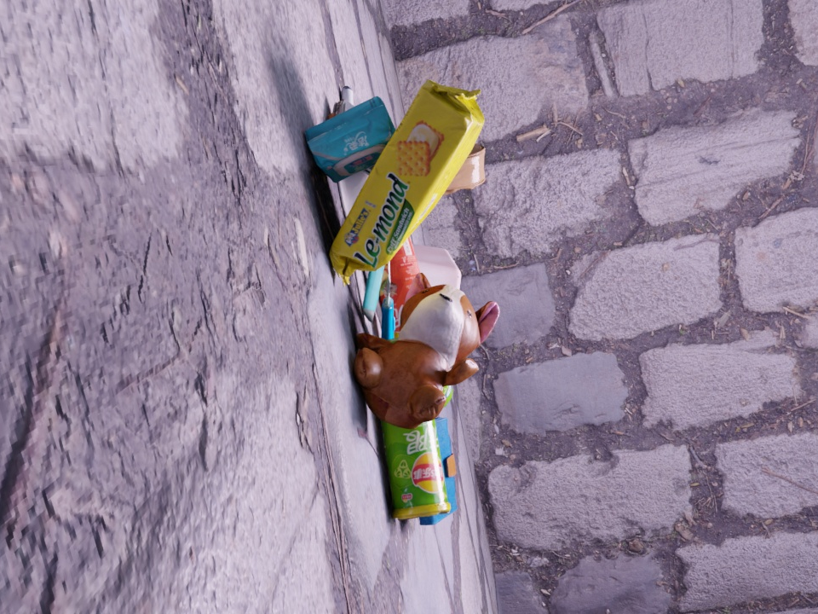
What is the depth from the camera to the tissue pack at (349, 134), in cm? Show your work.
Edges: (315, 161), (392, 123)
Real span across the line of sight ≈ 9.7 cm
Apparent span = √((392 - 315)² + (161 - 123)²) = 86 px
Focal length ≈ 780 px
Depth = focal length · real span / apparent span = 780 · 9.7 / 86 = 88.0 cm
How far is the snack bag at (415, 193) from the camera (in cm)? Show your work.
Edges: (464, 89), (347, 282)
Real span across the line of sight ≈ 25.2 cm
Apparent span = √((464 - 347)² + (282 - 89)²) = 226 px
Depth = focal length · real span / apparent span = 780 · 25.2 / 226 = 87.0 cm
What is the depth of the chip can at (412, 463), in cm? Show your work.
Edges: (421, 423), (434, 517)
Real span across the line of sight ≈ 11.8 cm
Apparent span = √((434 - 421)² + (517 - 423)²) = 95 px
Depth = focal length · real span / apparent span = 780 · 11.8 / 95 = 96.9 cm
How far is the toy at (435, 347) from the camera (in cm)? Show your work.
Edges: (365, 400), (497, 303)
Real span across the line of sight ≈ 19.0 cm
Apparent span = √((497 - 365)² + (400 - 303)²) = 164 px
Depth = focal length · real span / apparent span = 780 · 19.0 / 164 = 90.4 cm
